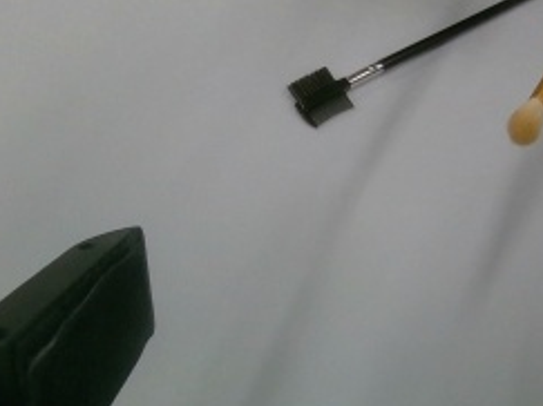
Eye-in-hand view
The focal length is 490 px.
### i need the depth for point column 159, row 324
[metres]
0.189 m, roughly.

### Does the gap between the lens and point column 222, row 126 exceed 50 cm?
no

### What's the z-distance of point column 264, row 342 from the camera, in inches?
Its depth is about 7.3 in.

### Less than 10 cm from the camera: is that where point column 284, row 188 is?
no

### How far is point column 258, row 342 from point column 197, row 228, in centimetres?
roughly 5.4 cm

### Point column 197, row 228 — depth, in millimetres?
Point column 197, row 228 sits about 206 mm away.

